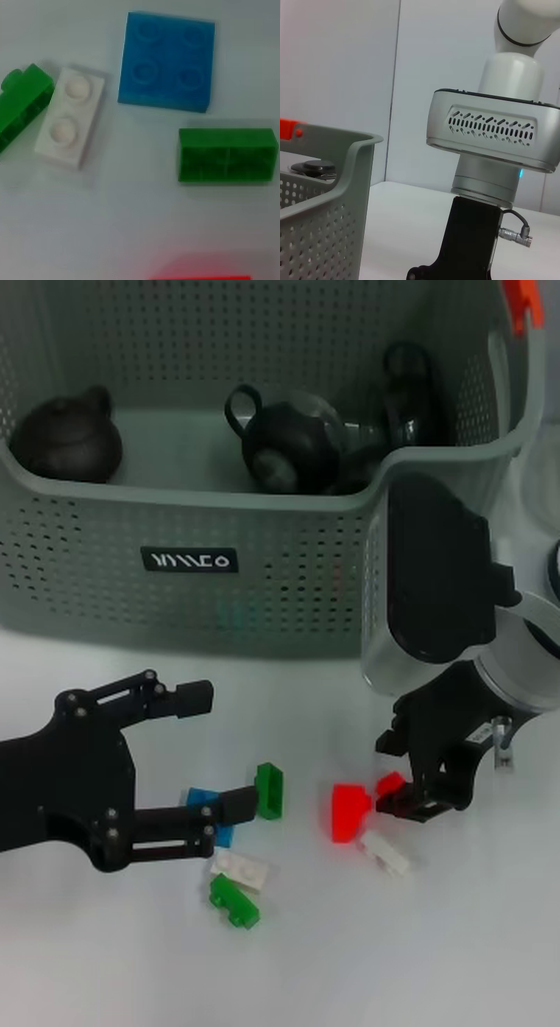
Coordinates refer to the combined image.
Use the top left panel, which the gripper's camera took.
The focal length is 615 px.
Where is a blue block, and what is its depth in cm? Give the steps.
Pixel: (168, 59)
Edges: (162, 107), (174, 17)
Apparent size = √((174 − 162)² + (107 − 17)²) = 91 px
Actual size ≈ 3.3 cm
Distance = focal length × actual size / apparent size = 615 × 3.3 / 91 = 22.3 cm
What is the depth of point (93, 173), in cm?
20.8
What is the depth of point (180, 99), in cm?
20.9
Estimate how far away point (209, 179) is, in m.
0.204
